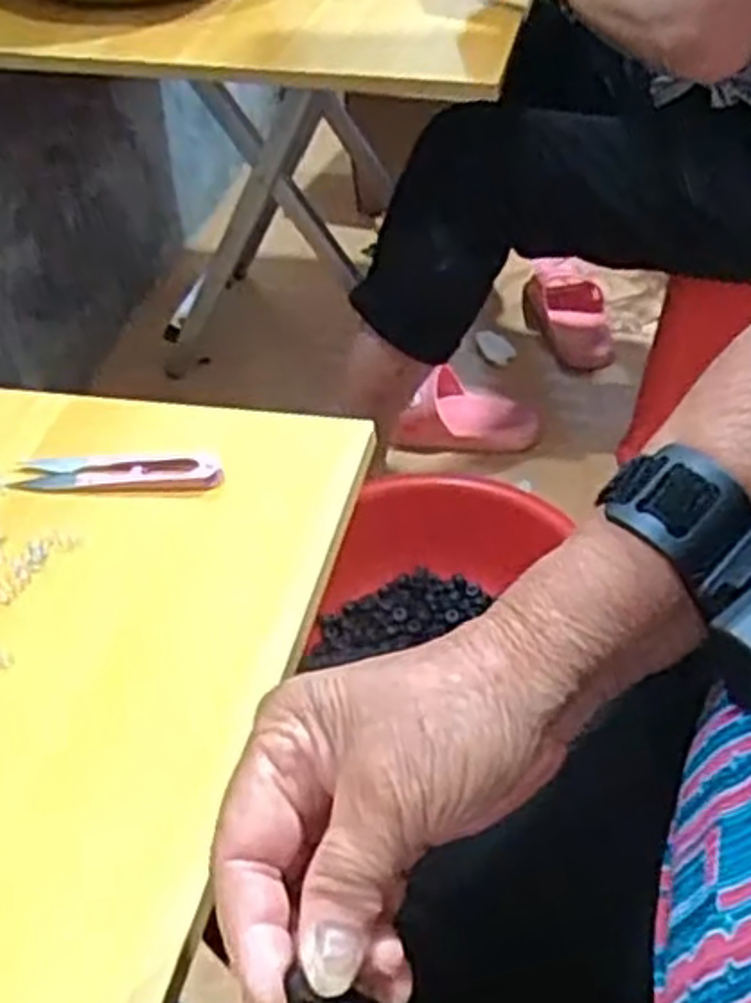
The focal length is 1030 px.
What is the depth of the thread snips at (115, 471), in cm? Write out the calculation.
Endpoints: (12, 478), (224, 474)
Physical size ≈ 10.5 cm
Size in pixels = √((224 − 12)² + (478 − 474)²) = 212 px
Depth = focal length × physical size ÷ size in pixels = 1030 × 10.5 ÷ 212 = 51.0 cm
